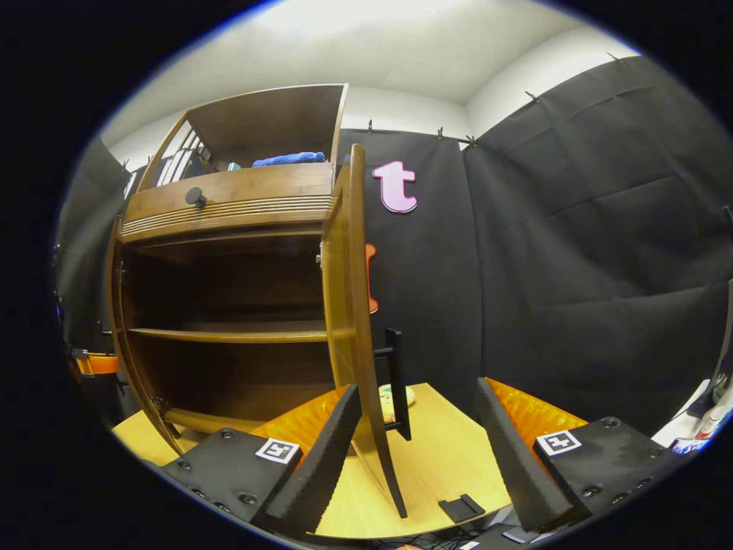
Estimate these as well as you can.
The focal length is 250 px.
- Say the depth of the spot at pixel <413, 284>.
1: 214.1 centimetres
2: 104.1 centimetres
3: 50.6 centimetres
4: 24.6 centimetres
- 2: 104.1 centimetres
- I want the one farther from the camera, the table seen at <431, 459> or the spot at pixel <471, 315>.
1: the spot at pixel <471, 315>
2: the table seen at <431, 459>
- 1: the spot at pixel <471, 315>
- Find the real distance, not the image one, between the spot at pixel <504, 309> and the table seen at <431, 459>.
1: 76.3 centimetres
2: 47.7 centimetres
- 1: 76.3 centimetres
